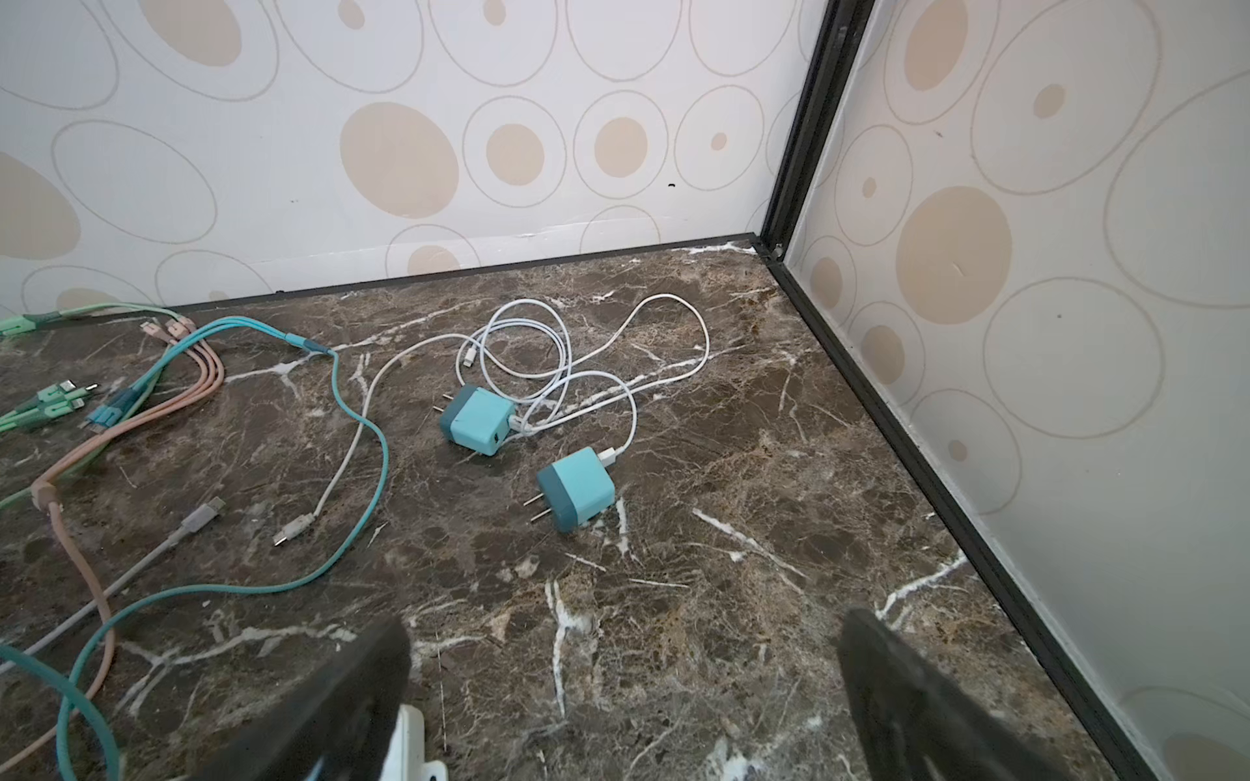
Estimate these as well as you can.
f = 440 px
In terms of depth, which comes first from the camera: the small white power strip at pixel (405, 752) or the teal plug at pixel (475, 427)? the small white power strip
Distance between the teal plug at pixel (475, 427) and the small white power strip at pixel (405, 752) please 7.2in
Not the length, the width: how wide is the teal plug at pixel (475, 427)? 2.0in
